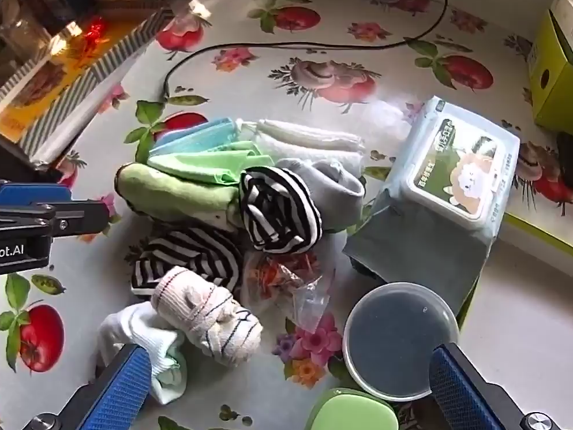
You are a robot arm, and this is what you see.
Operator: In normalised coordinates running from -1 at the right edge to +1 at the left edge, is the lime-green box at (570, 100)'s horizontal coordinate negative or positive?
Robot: Negative
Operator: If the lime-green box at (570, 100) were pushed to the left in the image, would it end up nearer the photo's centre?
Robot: Yes
